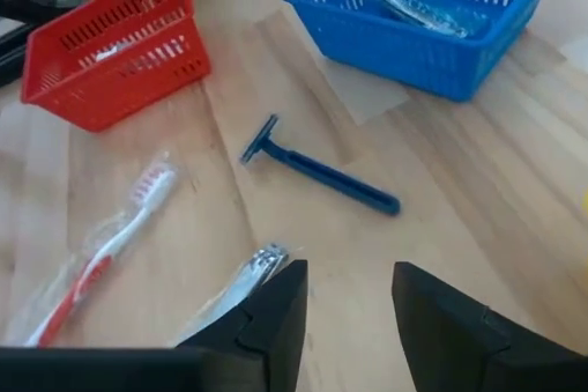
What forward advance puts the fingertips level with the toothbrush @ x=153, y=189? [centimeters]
Approximately 15.5 cm
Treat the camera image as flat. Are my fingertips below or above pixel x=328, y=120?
Below
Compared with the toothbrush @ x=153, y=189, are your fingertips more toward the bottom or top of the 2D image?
Bottom
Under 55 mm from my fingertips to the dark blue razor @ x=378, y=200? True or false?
False
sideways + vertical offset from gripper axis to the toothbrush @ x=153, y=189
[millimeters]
Left 131 mm, down 24 mm
